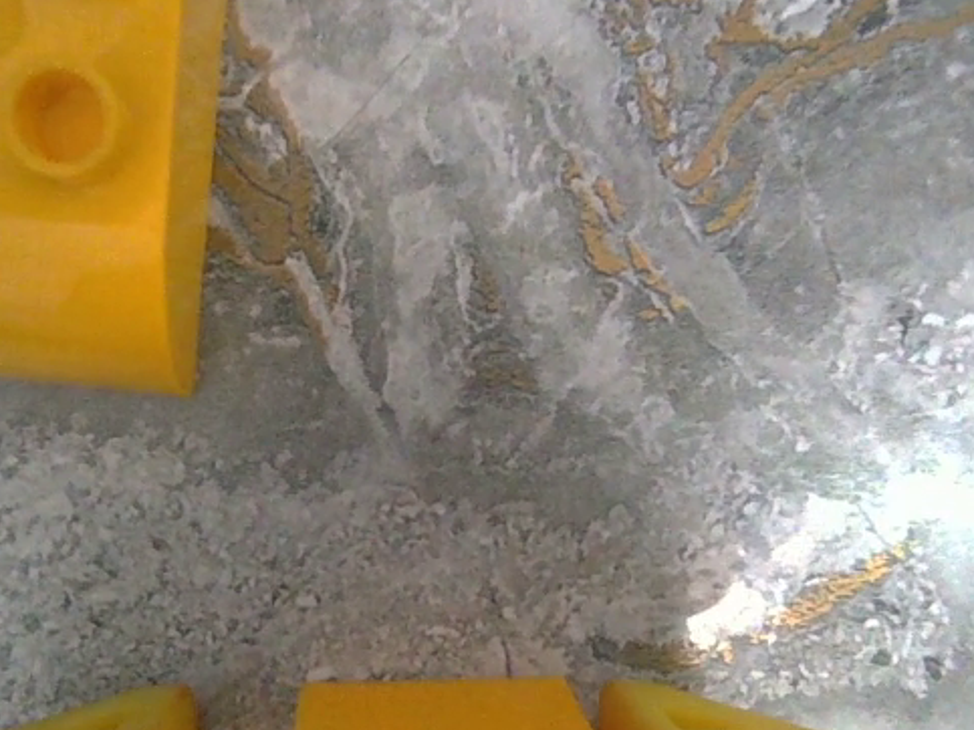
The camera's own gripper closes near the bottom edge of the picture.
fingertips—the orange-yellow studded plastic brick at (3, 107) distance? I estimate 75 mm.
